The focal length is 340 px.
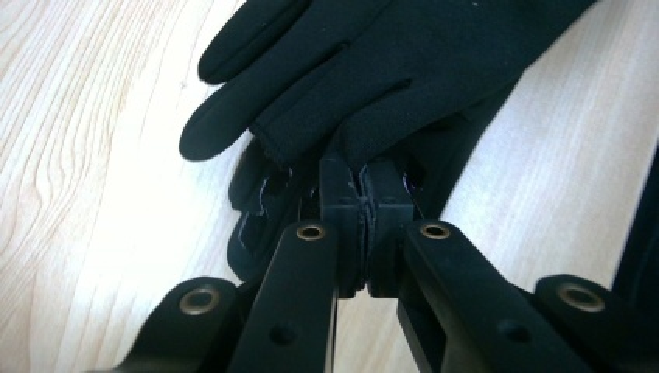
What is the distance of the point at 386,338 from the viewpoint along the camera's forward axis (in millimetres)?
156

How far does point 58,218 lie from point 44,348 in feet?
0.209

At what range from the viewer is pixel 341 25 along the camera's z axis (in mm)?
115

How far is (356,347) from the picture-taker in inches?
6.14

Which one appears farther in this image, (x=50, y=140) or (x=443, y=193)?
(x=50, y=140)

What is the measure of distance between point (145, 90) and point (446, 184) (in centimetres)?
16.4

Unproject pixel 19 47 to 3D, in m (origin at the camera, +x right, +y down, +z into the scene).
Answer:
(-0.176, -0.079, 0.190)

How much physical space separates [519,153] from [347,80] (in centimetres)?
10.3

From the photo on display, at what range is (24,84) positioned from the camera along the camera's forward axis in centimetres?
18.7

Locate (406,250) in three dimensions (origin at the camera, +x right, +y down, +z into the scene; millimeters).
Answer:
(18, 15, 78)

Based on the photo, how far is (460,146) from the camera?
158mm

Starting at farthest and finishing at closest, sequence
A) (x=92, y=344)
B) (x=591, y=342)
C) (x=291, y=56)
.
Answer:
1. (x=92, y=344)
2. (x=291, y=56)
3. (x=591, y=342)

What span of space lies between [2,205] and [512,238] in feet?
0.854

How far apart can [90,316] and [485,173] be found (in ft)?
0.679

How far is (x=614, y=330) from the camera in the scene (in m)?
0.052

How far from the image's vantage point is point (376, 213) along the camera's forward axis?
3.33 inches

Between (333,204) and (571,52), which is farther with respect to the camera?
(571,52)

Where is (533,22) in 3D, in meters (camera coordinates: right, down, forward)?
(0.077, -0.062, 0.125)

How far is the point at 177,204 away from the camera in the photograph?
171 mm

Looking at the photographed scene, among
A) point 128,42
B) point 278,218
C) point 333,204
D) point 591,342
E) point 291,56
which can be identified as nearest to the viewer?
point 591,342

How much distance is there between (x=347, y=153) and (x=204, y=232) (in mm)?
94

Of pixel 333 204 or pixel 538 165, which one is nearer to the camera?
pixel 333 204

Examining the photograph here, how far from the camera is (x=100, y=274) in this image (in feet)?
0.551
